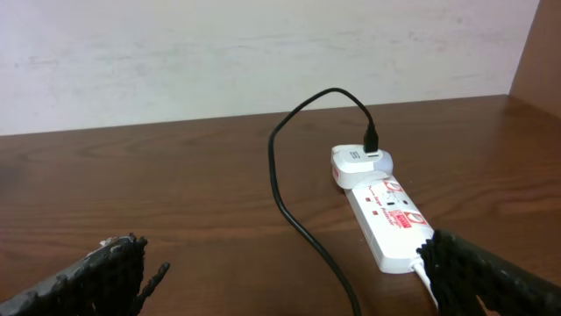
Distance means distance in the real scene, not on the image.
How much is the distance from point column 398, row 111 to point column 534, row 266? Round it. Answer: 38 centimeters
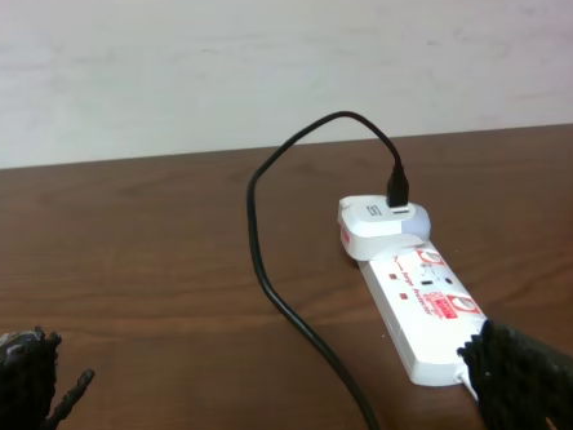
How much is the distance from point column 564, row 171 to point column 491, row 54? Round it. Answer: 19 centimeters
